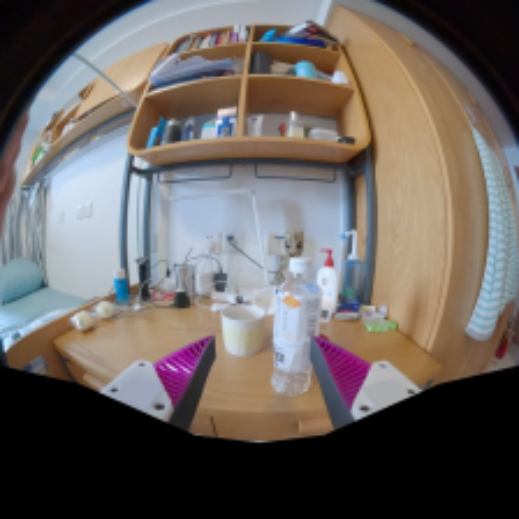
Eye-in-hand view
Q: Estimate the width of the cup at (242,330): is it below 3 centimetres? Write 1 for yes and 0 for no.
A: 0
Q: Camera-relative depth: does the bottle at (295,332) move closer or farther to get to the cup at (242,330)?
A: farther
